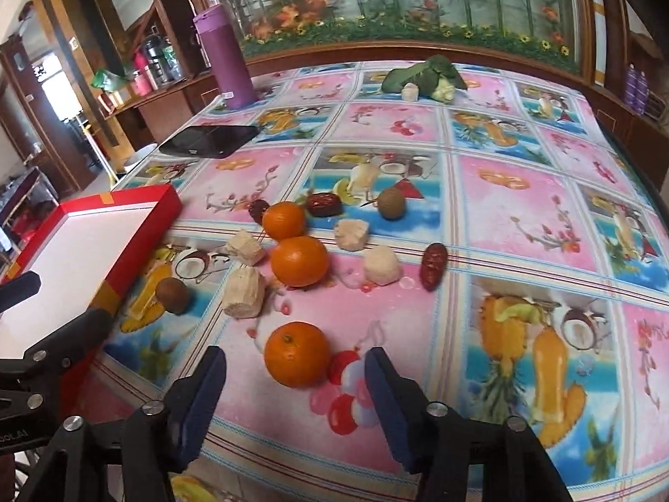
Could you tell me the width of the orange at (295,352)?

0.032 meters.

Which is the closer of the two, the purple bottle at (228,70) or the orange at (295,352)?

The orange.

